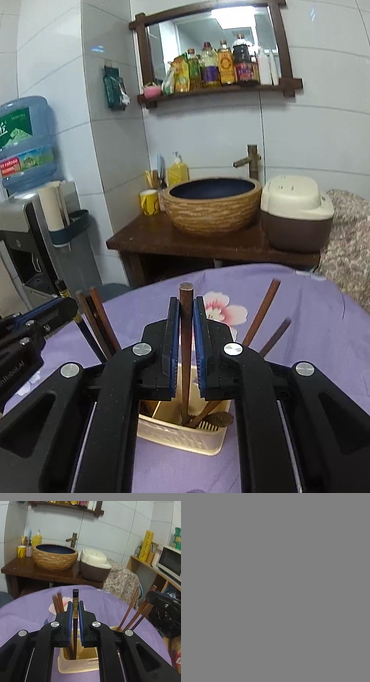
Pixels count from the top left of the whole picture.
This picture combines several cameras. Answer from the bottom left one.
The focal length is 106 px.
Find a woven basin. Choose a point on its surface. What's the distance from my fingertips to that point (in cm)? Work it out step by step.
Where the fingertips would meet: at (75, 604), depth ≈ 13.1 cm
Woven basin: at (55, 556), depth ≈ 68.0 cm
Ahead = object depth − fingertip depth = 68.0 − 13.1 = 54.9 cm
Right of the fingertips ≈ -13.2 cm
Down from the fingertips ≈ -17.6 cm
Distance = √(ahead² + right² + down²) = √(54.9² + (-13.2)² + (-17.6)²) = 59.1 cm
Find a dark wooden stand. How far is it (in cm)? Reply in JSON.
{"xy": [41, 572], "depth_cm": 72.1}
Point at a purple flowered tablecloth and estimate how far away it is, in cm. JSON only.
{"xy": [10, 620], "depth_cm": 31.2}
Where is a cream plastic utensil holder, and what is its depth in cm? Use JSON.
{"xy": [77, 663], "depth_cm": 14.9}
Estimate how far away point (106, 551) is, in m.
1.145
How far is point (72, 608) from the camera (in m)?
0.112
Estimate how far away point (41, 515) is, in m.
0.902
